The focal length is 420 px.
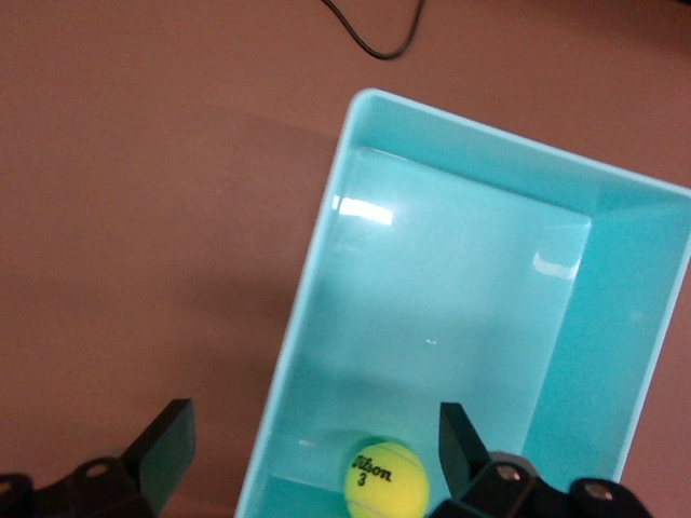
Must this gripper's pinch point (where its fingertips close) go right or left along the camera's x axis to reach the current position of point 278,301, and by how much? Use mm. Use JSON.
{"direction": "left", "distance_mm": 49}

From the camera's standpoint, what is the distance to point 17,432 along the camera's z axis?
350 mm

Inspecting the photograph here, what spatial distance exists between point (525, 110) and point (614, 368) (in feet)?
0.735

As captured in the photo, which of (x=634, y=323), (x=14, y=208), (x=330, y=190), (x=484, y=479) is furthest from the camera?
(x=14, y=208)

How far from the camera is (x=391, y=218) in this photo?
0.360 meters

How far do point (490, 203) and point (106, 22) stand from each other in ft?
1.170

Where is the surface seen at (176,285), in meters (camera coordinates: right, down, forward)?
(-0.145, 0.021, 0.353)

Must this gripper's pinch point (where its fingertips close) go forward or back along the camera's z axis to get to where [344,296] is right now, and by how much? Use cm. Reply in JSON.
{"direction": "forward", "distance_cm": 19.7}

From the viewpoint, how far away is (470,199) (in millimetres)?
364

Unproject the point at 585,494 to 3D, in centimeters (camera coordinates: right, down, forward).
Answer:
(5.5, 5.4, 9.6)

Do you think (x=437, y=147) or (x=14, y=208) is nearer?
(x=437, y=147)

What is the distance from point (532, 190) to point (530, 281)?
0.263ft

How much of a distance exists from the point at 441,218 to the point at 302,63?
0.177 meters

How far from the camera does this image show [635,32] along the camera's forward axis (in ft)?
1.211

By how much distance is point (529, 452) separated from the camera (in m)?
0.366

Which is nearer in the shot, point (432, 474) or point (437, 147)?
point (437, 147)

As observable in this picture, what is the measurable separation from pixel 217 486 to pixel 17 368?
0.195m

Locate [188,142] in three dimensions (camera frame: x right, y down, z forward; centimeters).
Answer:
(-13.4, -9.9, 34.9)

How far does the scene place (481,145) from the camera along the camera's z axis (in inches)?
11.15

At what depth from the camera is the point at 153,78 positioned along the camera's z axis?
0.345 m

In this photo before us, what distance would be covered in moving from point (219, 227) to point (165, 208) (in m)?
0.047

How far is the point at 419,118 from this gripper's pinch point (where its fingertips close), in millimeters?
191

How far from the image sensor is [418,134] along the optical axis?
29.8cm

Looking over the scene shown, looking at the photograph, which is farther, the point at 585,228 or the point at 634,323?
the point at 585,228

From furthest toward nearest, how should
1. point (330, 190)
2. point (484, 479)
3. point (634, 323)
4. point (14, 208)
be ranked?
point (14, 208) > point (634, 323) > point (330, 190) > point (484, 479)

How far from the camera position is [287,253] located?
358 millimetres

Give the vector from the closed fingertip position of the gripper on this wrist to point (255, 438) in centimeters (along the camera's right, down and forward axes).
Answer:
(-7.0, 9.6, 19.9)
